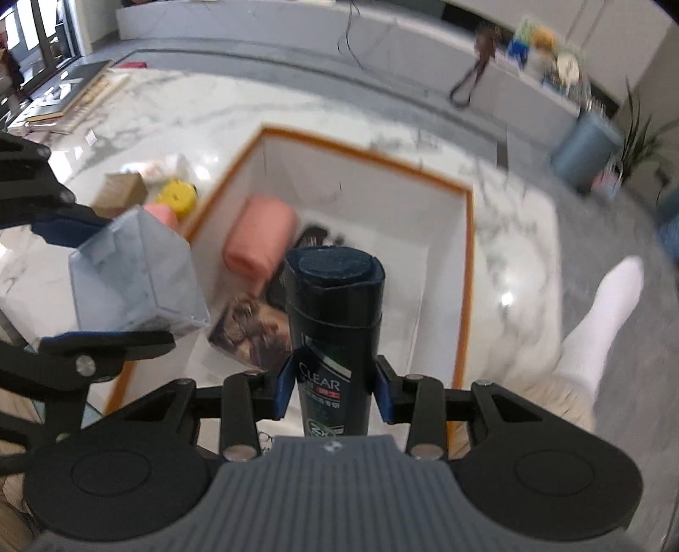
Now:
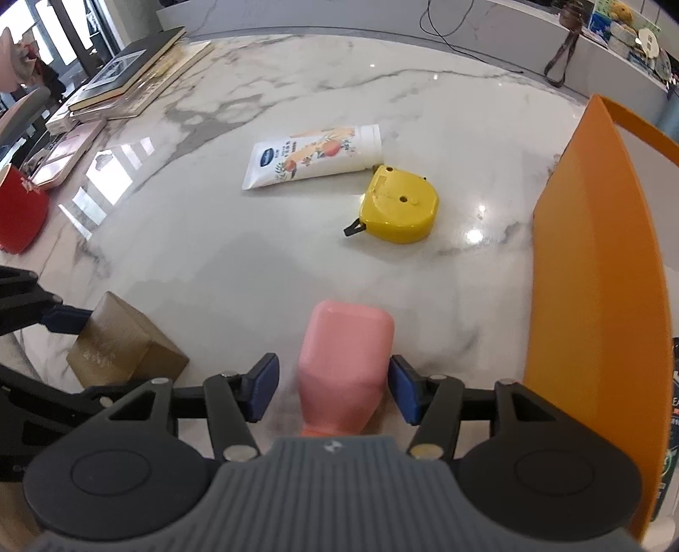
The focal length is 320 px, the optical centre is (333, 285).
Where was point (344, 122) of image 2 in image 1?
[175, 150]
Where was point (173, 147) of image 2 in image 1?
[85, 163]
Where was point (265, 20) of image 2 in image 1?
[206, 31]
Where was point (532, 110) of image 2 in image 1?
[317, 131]
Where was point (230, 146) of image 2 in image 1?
[113, 164]
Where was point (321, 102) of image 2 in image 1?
[169, 135]
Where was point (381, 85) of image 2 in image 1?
[210, 121]
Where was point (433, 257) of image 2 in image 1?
hidden
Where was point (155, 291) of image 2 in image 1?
hidden
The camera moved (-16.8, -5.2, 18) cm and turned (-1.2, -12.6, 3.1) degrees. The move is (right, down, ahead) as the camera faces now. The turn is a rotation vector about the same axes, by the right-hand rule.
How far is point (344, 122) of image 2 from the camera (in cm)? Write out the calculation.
Match in image 1: (175, 150)
Lens distortion: too large to triangulate
Estimated depth ~ 27.2 cm
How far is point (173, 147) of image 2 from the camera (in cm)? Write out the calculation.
Match in image 1: (85, 163)
Lens distortion: too large to triangulate
Estimated depth ~ 28.7 cm
